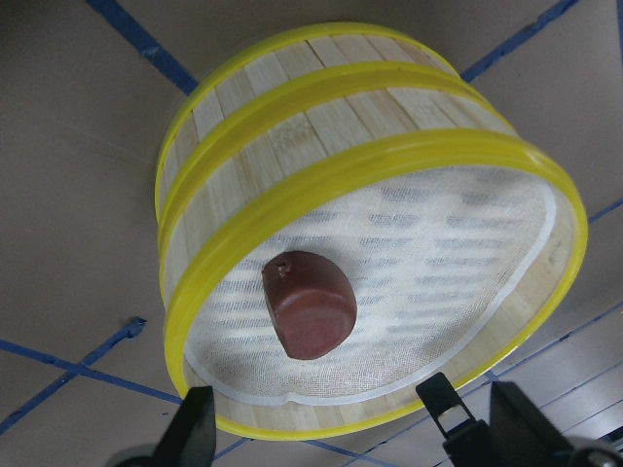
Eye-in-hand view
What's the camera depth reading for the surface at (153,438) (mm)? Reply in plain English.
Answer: Estimated at 527 mm.
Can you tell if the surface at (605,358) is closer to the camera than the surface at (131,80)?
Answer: no
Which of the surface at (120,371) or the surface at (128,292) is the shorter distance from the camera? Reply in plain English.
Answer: Pretty sure it's the surface at (128,292).
